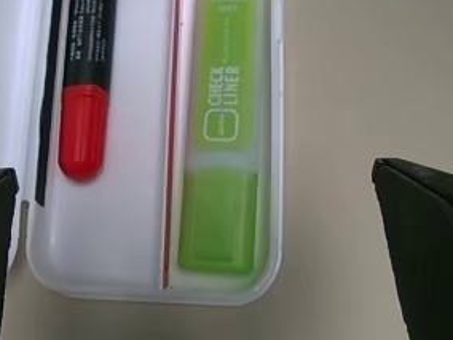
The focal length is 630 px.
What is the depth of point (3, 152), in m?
0.231
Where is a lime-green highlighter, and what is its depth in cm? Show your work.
Location: (227, 141)
Opposite edges: (188, 116), (264, 122)
Size in the image = √((264 − 188)² + (122 − 116)²) = 76 px
Real size ≈ 2.7 cm
Depth = focal length × real size ÷ size in the image = 630 × 2.7 ÷ 76 = 22.4 cm
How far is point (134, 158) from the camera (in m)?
0.232
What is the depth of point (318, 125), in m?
0.223
